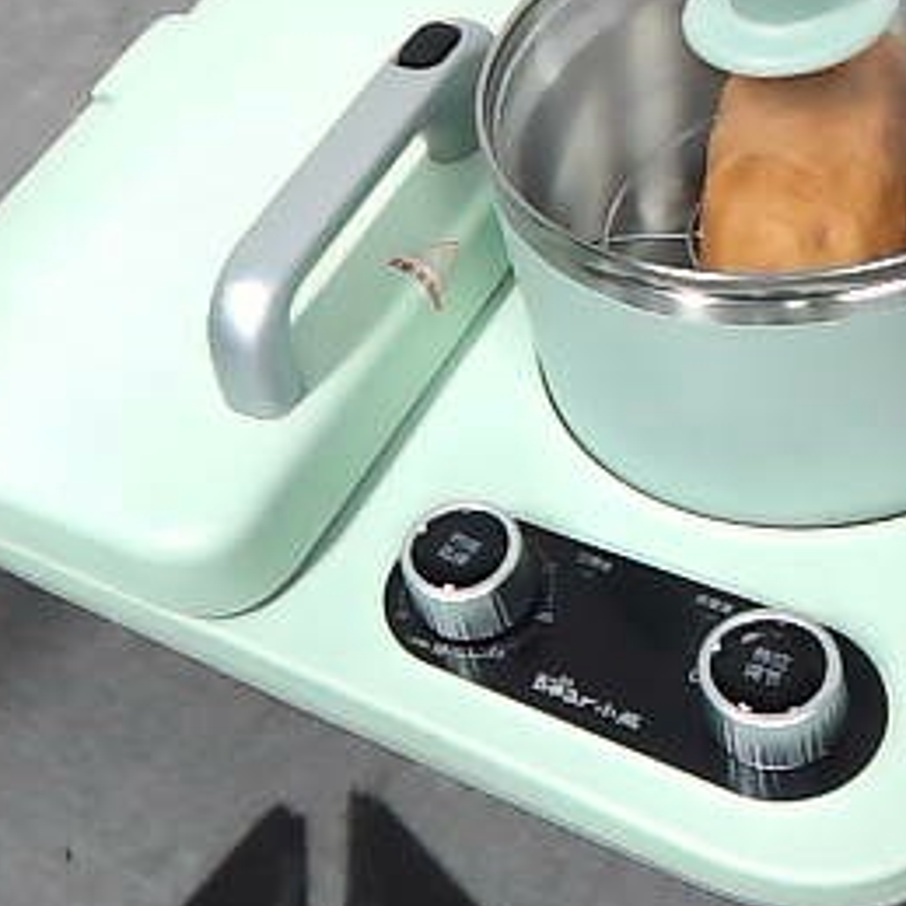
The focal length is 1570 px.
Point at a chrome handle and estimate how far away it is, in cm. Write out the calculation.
Pixel: (309, 239)
Endpoints: (221, 392), (477, 24)
Size in the image = √((477 - 221)² + (392 - 24)²) = 448 px
Actual size ≈ 13.3 cm
Distance = focal length · actual size / size in the image = 1570 · 13.3 / 448 = 46.6 cm
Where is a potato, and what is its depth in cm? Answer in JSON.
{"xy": [813, 169], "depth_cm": 37.6}
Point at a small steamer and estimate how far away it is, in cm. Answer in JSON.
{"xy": [816, 393], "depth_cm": 36.8}
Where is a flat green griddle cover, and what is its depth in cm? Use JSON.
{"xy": [120, 313], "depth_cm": 48.5}
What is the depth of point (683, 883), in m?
0.416
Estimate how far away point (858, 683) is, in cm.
37.5
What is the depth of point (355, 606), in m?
0.433
